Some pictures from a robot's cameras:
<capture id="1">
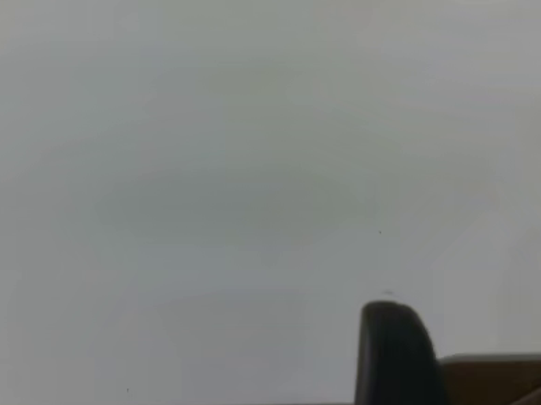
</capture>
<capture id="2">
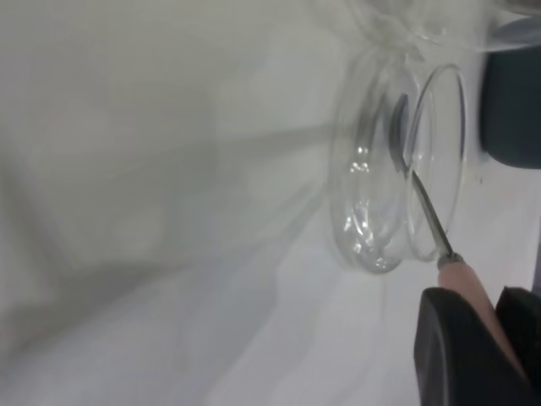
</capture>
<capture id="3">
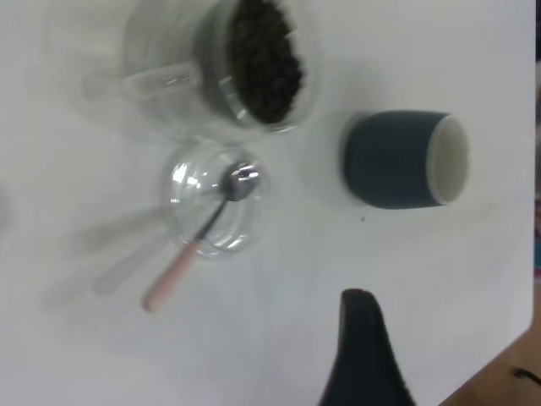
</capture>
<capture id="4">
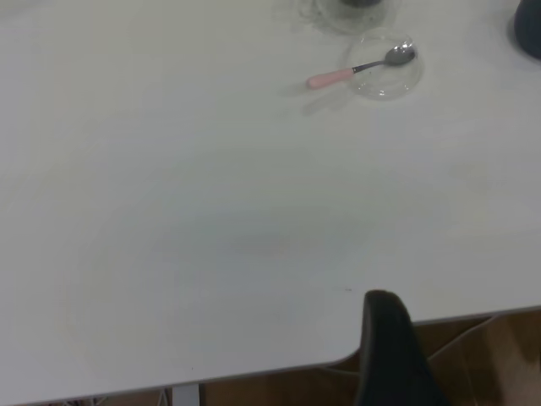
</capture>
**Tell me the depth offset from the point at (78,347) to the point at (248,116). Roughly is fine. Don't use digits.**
Nine centimetres.

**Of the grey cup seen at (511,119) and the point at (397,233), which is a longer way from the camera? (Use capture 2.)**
The grey cup seen at (511,119).

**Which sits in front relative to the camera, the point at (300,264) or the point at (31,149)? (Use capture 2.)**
The point at (31,149).

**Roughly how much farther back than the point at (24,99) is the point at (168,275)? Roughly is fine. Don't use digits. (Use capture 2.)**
Four centimetres.

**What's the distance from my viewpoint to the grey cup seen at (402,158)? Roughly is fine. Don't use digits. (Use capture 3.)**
Forty-four centimetres.

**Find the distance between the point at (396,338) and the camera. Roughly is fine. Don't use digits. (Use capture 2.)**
Twenty-eight centimetres.

